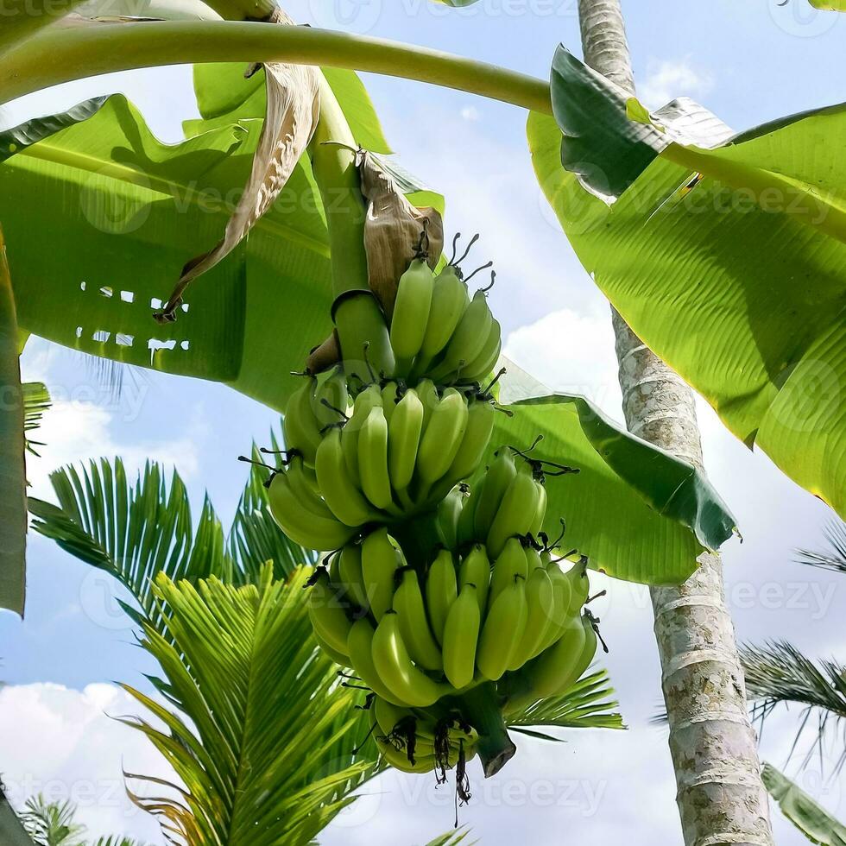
Tell me how far into the scene the dried brown leaf @ (268, 159) sits, measured from the camera. I need it in m. Round it.
1.4
Which sits further from the lens, the green banana @ (411, 313) or the spot at pixel (743, 224)?
spot at pixel (743, 224)
is the spot at pixel (70, 71) behind the spot at pixel (666, 305) depth-wise
no
Are the camera and the banana stem @ (340, 195) separated by more than 2.6 meters?
no
